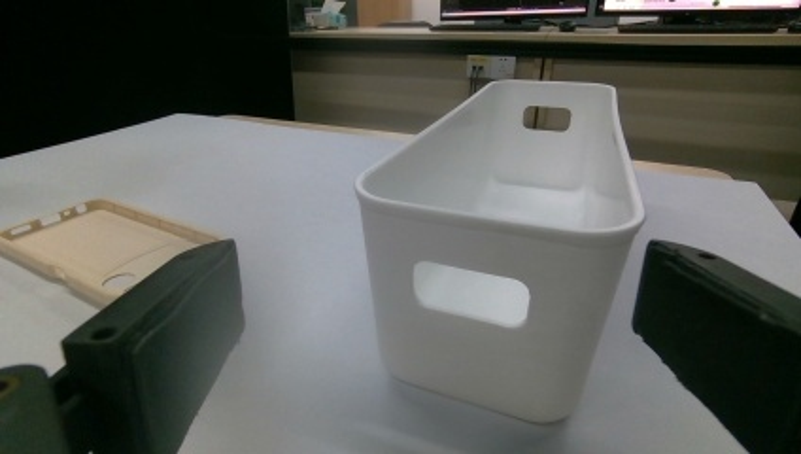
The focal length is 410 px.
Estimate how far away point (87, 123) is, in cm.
98.7
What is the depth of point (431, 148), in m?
0.223
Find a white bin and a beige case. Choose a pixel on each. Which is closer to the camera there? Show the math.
White bin: at (501, 203), depth ≈ 35.4 cm
Beige case: at (99, 244), depth ≈ 30.4 cm
Depths: 30.4 < 35.4
Answer: beige case
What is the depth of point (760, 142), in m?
1.281
